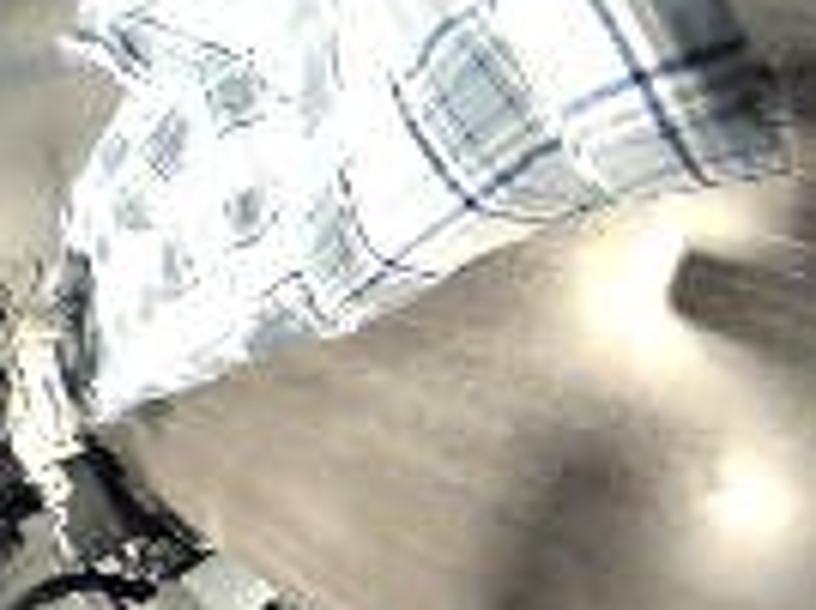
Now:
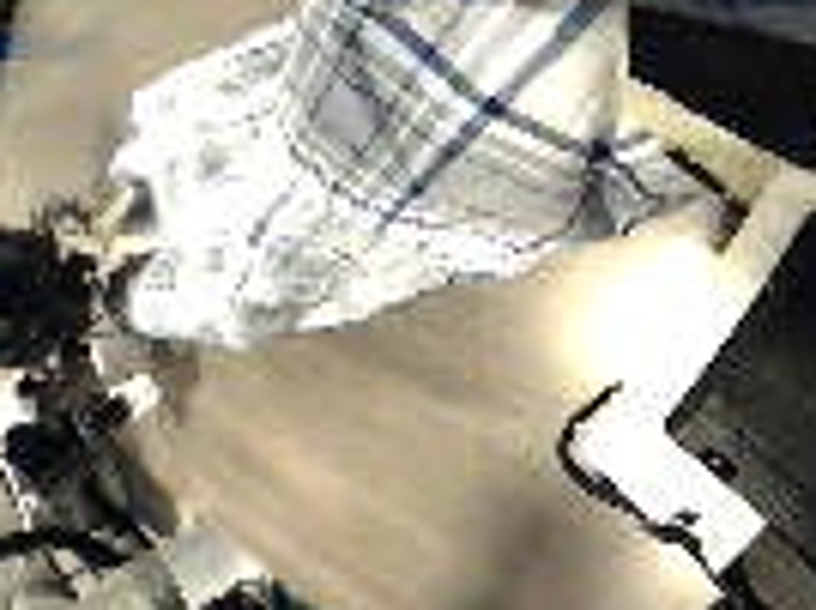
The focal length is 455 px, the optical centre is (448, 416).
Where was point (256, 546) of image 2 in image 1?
[270, 572]
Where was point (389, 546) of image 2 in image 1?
[405, 588]
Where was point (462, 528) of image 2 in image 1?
[476, 576]
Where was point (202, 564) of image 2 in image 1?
[228, 590]
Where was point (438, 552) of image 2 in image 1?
[454, 597]
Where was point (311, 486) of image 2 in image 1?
[318, 528]
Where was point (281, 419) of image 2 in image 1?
[278, 464]
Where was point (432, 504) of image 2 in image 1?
[442, 552]
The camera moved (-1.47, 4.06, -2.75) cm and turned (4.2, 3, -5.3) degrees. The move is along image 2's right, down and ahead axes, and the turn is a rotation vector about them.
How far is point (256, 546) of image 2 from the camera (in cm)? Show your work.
Same point in image 1: (270, 572)
Lens distortion: too large to triangulate
Estimated depth ≈ 40.6 cm
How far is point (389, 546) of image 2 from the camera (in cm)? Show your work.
Same point in image 1: (405, 588)
Lens distortion: small
Without the rotation = (405, 588) rotated by (-4.2, -3, 5.3) degrees = (361, 623)
Disparity in y = 623 − 546 = 77 px
Pixels from centre = 623 − 416 = 207 px
Depth = (focal length × move down − pixels from centre × move ahead) / disparity = (455 × 4.06 − 207 × (-2.75)) / 77 = (1847.3 − (-569.25)) / 77 = 2416.55 / 77 = 31.4 cm
